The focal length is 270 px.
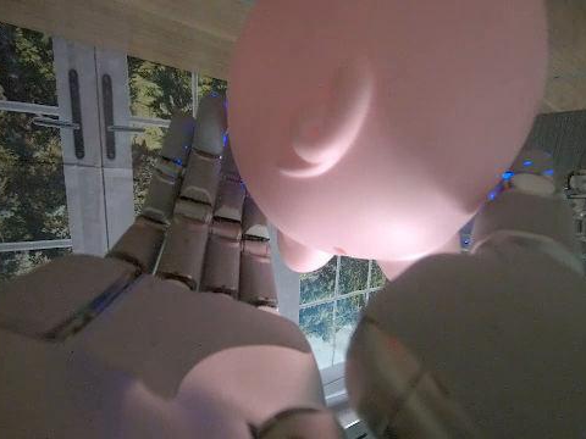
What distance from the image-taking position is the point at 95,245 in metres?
0.448

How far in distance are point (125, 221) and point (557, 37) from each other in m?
0.633

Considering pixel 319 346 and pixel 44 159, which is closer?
pixel 44 159

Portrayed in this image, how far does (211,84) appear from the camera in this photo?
1.709ft

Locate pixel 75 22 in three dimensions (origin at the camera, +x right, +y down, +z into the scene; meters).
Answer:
(-0.288, -0.240, 0.338)

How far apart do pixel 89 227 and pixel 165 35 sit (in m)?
0.312

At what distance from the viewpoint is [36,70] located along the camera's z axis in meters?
0.373

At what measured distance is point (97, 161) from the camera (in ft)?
1.414

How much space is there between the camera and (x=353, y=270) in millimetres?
807

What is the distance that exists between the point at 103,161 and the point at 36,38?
0.175 metres

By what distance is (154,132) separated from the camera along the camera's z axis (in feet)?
1.560

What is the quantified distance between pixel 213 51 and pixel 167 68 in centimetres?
12.3

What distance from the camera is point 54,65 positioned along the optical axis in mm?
384

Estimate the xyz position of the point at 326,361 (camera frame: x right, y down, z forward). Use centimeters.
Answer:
(9.3, 38.3, 79.7)

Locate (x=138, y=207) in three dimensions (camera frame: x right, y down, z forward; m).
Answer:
(-0.287, -0.020, 0.478)

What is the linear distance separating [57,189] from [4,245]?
110 millimetres

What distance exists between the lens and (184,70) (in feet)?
1.607

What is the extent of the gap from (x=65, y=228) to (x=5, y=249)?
3.26 inches

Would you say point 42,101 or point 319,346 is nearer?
point 42,101

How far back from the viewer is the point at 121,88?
43.5 cm

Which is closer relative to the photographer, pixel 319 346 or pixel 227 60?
pixel 227 60
